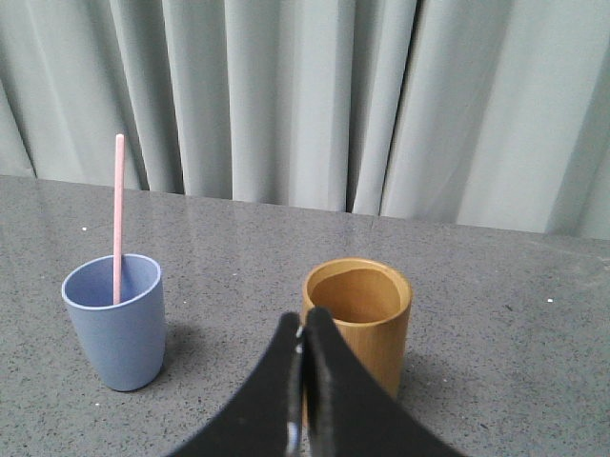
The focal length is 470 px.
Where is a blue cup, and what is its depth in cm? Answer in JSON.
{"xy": [121, 337], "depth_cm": 37.8}
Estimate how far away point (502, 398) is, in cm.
42.0
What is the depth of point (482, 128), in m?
0.675
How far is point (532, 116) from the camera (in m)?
0.631
